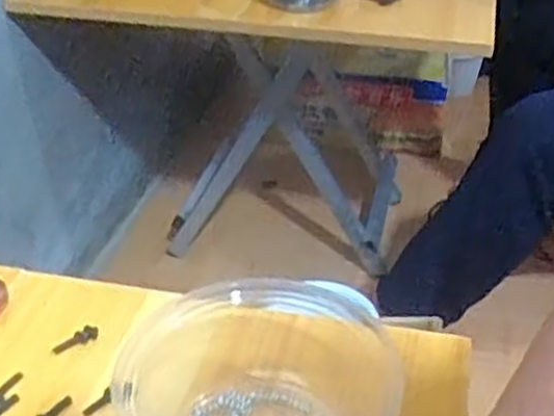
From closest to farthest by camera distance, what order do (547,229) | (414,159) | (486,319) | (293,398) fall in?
1. (293,398)
2. (547,229)
3. (486,319)
4. (414,159)

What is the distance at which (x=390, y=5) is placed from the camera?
1021 millimetres

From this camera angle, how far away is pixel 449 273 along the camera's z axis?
3.565ft

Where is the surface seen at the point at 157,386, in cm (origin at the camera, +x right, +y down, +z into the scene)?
(-6.8, 10.1, 46.3)

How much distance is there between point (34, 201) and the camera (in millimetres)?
1147

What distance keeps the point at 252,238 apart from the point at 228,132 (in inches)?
8.32

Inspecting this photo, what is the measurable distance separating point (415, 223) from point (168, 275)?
0.445m

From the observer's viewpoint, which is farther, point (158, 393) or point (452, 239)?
point (452, 239)

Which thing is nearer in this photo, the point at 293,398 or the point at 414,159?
the point at 293,398

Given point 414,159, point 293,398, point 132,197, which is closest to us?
point 293,398

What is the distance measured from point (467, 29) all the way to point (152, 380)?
0.822 metres

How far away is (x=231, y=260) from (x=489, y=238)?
1.738ft

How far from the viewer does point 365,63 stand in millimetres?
1573

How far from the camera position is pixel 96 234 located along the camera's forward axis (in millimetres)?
1345

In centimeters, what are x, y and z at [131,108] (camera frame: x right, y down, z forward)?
(-26.2, -17.9, 146.3)

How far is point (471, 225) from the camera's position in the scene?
104.4 centimetres

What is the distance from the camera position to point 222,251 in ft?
4.701

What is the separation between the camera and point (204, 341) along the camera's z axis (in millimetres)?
493

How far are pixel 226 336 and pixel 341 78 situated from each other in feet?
3.860

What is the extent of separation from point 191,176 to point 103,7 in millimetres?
641

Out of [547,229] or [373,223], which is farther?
[373,223]

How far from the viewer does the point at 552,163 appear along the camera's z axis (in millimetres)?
958

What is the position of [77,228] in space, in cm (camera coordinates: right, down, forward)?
(-31.3, 3.2, 128.3)
